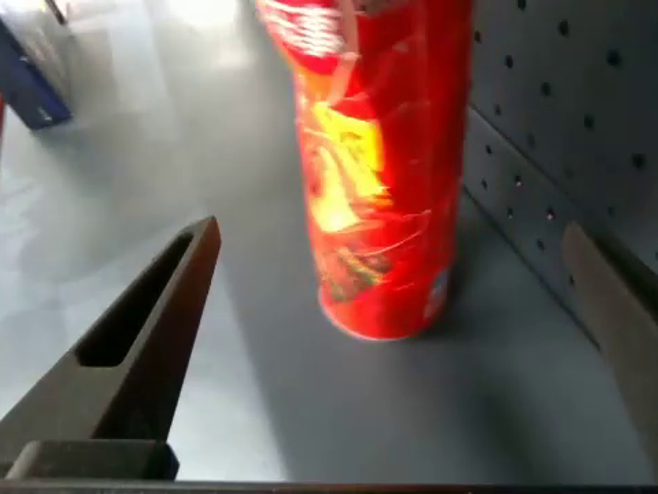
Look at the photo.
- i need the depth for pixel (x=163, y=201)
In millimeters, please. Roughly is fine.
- Approximately 309 millimeters.
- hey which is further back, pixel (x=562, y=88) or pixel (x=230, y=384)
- Pixel (x=230, y=384) is the farther one.
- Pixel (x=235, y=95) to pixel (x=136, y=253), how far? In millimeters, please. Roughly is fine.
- My estimate is 161 millimeters.
